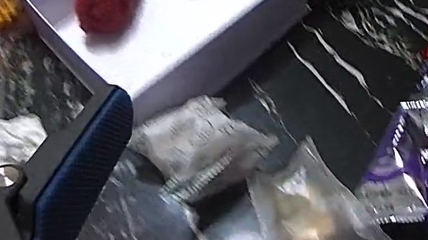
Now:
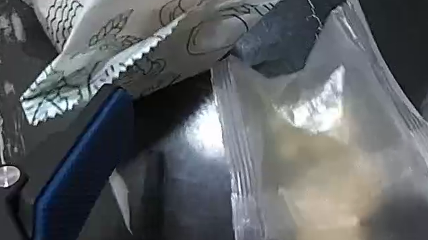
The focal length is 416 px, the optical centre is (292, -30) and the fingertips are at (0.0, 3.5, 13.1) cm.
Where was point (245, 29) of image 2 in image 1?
[261, 158]
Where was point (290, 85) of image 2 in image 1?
[282, 177]
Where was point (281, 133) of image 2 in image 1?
[281, 199]
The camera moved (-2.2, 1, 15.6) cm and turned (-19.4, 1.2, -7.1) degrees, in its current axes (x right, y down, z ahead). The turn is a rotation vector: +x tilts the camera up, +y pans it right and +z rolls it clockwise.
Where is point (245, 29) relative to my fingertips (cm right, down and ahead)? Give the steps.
Same point in image 1: (261, 158)
Lens distortion: too large to triangulate
Depth ~ 13.6 cm
Right of the camera = (x - centre x) * depth / focal length = (245 - 292) * 13.6 / 416 = -1.5 cm
Down from the camera = (y - centre y) * depth / focal length = (29 - (-30)) * 13.6 / 416 = 1.9 cm
Offset = (right, down, depth) - fingertips = (-1.5, 1.9, 13.6) - (0.0, 3.5, 13.1) = (-1.5, -1.6, 0.5) cm
Between the fingers? maybe
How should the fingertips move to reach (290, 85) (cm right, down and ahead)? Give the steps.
Same point in image 1: (282, 177)
Lens distortion: too large to triangulate
Depth ~ 14.8 cm
Right of the camera = (x - centre x) * depth / focal length = (290 - 292) * 14.8 / 416 = -0.1 cm
Down from the camera = (y - centre y) * depth / focal length = (85 - (-30)) * 14.8 / 416 = 4.1 cm
Offset = (right, down, depth) - fingertips = (-0.1, 4.1, 14.8) - (0.0, 3.5, 13.1) = (-0.1, 0.6, 1.7) cm
Between the fingers? maybe
